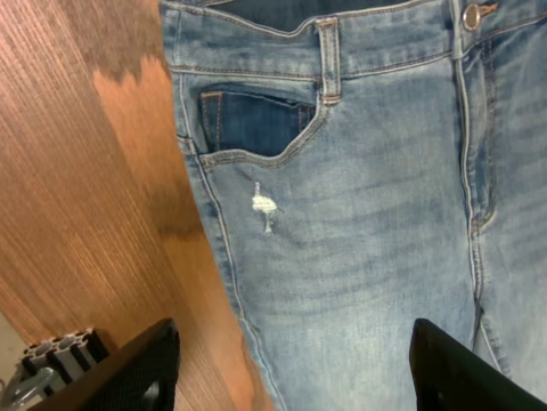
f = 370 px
Question: How much farther from the viewer is the spot at [410, 161] than the spot at [145, 19] (cm)? Digits only.
Answer: 4.9

Question: How much farther from the viewer is the spot at [353, 223] than the spot at [49, 118] (cm)? Digits only.
Answer: 4.7

Question: If I'm looking through this camera, how far away is the jeans seen at [390, 228] (cm)? Digits only.
Answer: 30.7

Question: How far is the spot at [275, 200] from where the picture was taken (cm)? Digits only.
Answer: 28.9

Question: distance from camera to the spot at [237, 109] (cm)? Digits only.
Answer: 25.9

Question: Could you estimate how far the spot at [127, 264] is from the camera (cm)? Digits only.
Answer: 30.3

